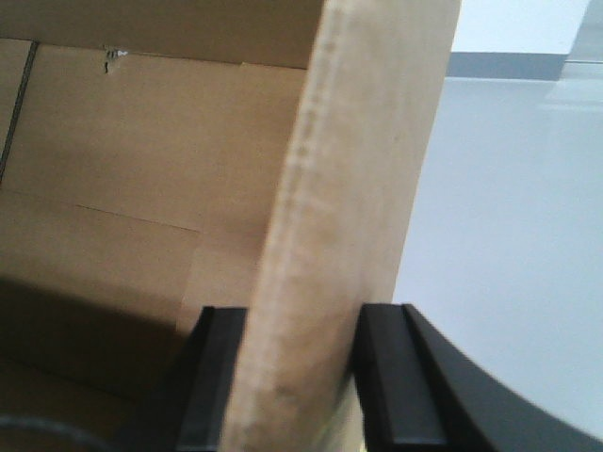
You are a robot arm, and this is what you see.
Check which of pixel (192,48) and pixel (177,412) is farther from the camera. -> pixel (192,48)
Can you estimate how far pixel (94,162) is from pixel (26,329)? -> 144 millimetres
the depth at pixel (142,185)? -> 367 millimetres
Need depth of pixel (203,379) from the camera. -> 80 millimetres
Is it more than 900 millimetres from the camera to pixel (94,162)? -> nope
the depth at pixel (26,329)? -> 373 millimetres
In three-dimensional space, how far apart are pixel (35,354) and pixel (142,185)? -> 159 millimetres
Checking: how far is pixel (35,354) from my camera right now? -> 371 millimetres
